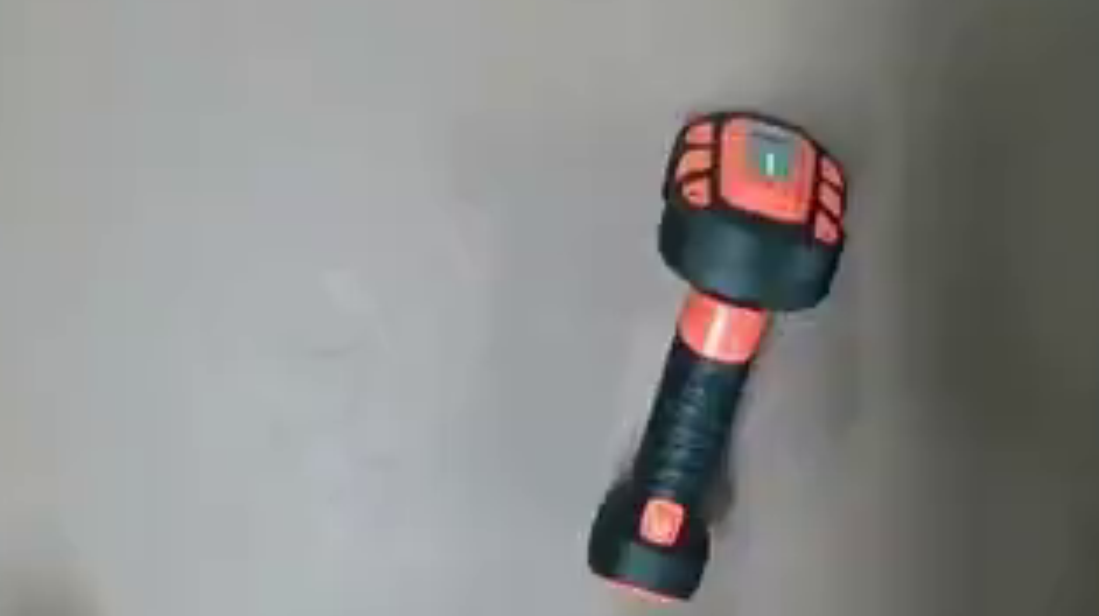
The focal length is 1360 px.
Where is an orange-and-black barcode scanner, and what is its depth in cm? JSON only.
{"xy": [757, 197], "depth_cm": 51.2}
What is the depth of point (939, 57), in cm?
56.6
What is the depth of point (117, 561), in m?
0.631
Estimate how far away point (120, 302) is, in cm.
60.7
